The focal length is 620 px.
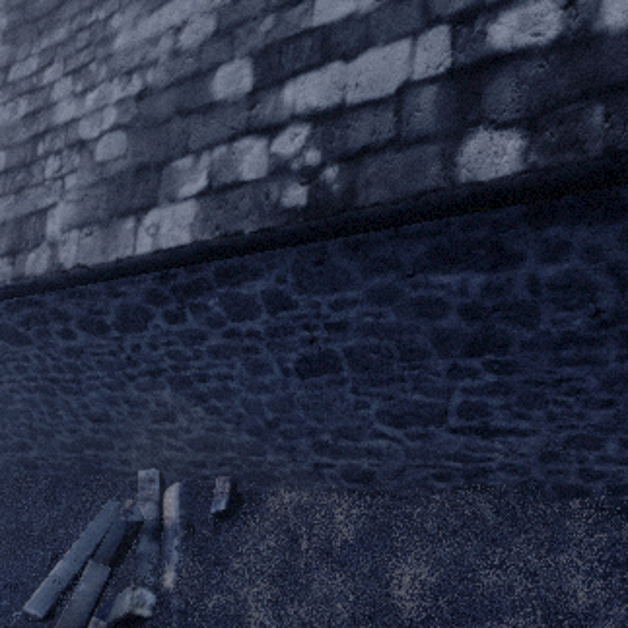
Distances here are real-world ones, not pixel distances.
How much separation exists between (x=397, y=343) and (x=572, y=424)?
4.23ft

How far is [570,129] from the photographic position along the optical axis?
307cm

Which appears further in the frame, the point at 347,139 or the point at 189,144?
the point at 189,144

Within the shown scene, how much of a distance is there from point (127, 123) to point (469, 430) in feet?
11.1

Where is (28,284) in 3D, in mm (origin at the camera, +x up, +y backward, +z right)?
(193, -5191, -2300)

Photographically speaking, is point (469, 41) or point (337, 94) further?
point (337, 94)

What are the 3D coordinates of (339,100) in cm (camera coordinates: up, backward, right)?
(121, -388, 15)

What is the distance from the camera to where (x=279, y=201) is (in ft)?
12.9

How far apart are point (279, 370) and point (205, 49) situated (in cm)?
228

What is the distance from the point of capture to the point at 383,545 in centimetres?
469

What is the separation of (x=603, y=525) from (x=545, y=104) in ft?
9.35

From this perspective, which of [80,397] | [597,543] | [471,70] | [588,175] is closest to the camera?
[588,175]

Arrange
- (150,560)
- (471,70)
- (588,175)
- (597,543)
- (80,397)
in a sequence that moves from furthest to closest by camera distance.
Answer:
1. (80,397)
2. (150,560)
3. (597,543)
4. (471,70)
5. (588,175)

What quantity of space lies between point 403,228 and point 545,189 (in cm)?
89

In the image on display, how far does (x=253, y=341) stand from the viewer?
4803mm

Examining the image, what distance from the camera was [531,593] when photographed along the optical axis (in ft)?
12.5

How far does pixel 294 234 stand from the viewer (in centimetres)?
388

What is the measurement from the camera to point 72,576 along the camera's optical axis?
5.51 meters

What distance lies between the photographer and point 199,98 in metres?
4.53

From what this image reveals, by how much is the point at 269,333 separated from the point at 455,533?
6.81 feet

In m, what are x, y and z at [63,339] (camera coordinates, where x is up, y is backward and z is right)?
(-0.27, -5.77, -2.28)

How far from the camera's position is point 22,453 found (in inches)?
294

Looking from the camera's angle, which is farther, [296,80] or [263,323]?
[263,323]
